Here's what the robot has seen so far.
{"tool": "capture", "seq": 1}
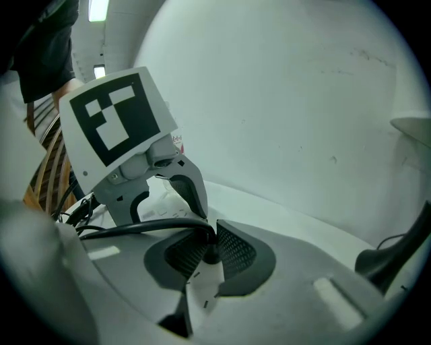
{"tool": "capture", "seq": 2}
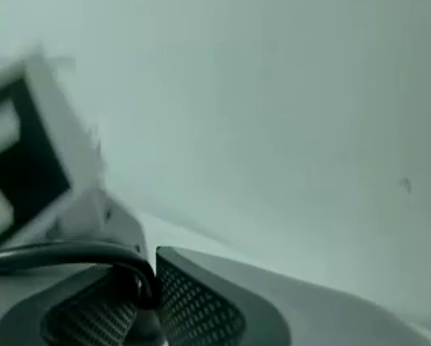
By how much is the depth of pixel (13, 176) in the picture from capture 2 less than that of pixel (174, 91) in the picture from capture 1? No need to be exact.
28 centimetres
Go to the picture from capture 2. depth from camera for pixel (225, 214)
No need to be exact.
29 centimetres
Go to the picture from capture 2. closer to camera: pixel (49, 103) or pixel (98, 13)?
pixel (49, 103)
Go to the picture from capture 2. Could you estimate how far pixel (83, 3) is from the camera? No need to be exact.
32 centimetres
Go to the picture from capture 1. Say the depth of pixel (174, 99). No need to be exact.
35 centimetres
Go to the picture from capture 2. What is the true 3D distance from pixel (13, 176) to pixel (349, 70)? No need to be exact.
23 centimetres
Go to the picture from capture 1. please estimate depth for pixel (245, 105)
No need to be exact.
19 centimetres
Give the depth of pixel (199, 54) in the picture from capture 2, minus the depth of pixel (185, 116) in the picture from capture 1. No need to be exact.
-9 centimetres
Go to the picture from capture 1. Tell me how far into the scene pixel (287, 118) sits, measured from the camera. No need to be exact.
15 centimetres
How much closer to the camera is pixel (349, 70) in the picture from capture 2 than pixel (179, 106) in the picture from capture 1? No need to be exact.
17 centimetres
